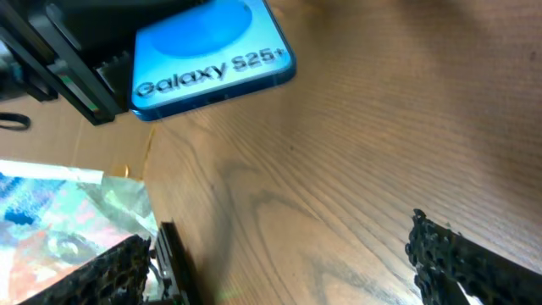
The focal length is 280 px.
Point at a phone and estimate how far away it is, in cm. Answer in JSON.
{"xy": [213, 55], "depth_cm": 12.2}
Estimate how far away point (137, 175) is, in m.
0.828
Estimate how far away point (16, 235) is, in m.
0.727
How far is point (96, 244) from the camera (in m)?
0.837
